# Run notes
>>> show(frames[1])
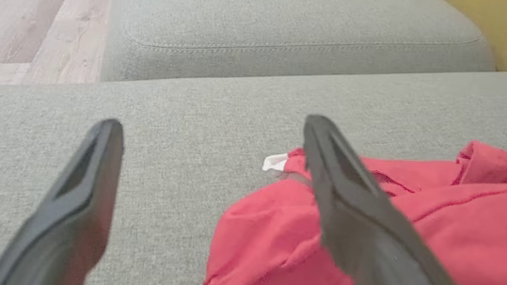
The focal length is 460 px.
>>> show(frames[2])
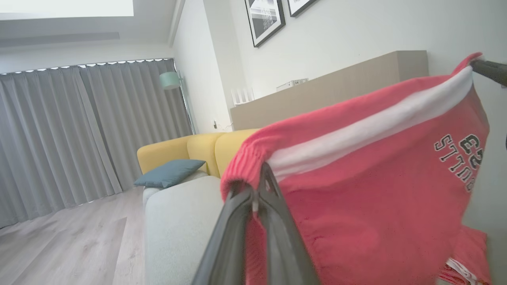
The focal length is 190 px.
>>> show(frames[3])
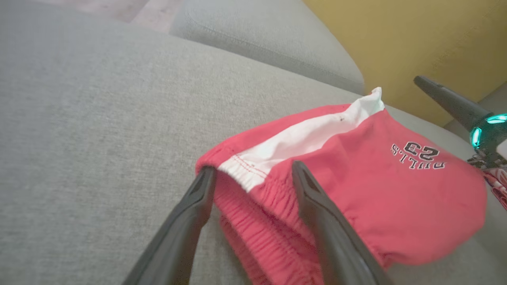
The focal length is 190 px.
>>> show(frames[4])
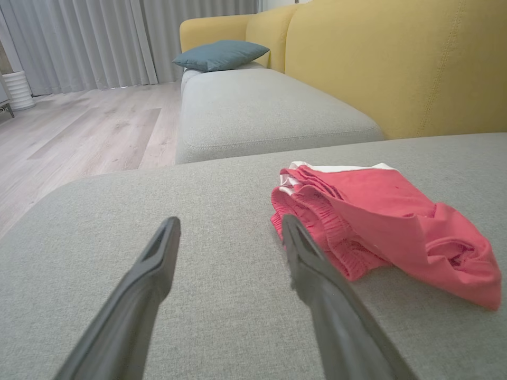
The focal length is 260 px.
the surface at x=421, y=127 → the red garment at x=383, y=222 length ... 64 centimeters
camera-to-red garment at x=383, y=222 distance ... 17 centimeters
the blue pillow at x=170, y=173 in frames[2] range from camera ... 166 centimeters
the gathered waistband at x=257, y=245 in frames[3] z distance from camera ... 9 centimeters
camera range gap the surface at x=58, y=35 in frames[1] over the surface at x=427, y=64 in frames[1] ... 69 centimeters
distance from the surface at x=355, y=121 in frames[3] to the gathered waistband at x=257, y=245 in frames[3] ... 17 centimeters
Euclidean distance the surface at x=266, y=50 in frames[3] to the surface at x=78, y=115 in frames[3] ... 41 centimeters
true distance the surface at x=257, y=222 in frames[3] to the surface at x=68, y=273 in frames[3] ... 9 centimeters
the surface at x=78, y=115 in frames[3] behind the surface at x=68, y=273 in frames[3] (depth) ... 5 centimeters
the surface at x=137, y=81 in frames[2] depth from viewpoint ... 329 centimeters
